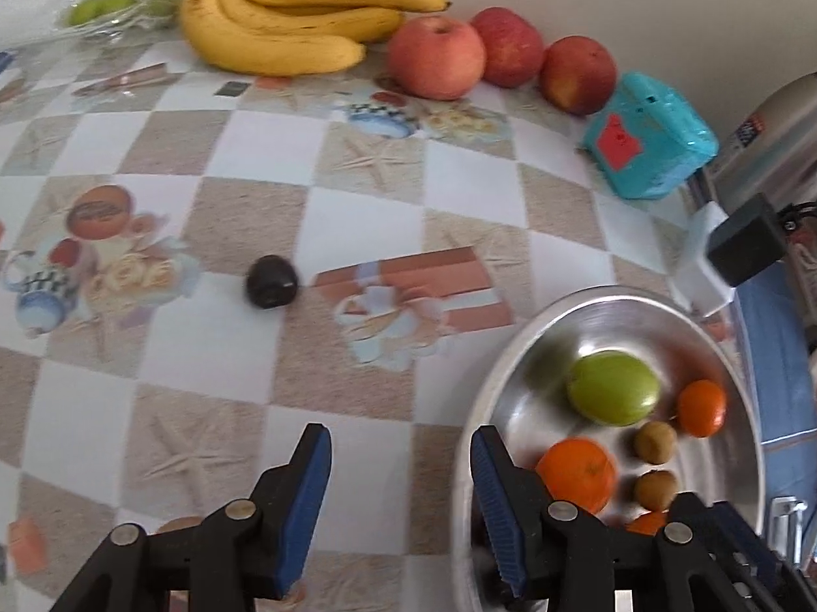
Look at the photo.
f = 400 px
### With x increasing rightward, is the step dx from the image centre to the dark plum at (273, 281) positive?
no

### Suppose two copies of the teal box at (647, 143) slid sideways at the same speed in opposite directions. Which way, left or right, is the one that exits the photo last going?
left

